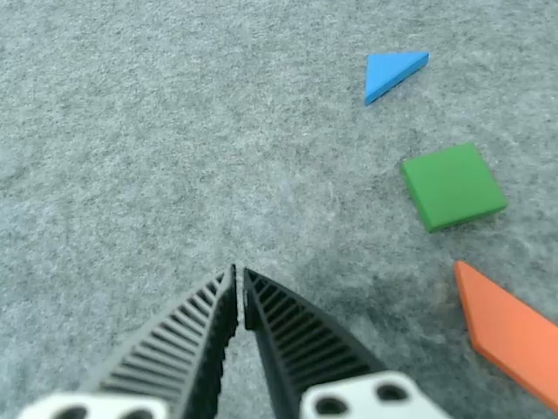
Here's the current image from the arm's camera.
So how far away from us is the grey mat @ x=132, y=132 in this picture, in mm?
254mm
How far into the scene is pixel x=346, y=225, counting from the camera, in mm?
194mm
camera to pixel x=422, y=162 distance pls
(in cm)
19.0cm
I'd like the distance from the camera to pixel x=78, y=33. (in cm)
32.2cm
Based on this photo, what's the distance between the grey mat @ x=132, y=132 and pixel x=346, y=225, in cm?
15.2cm
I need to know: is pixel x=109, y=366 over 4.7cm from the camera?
Yes
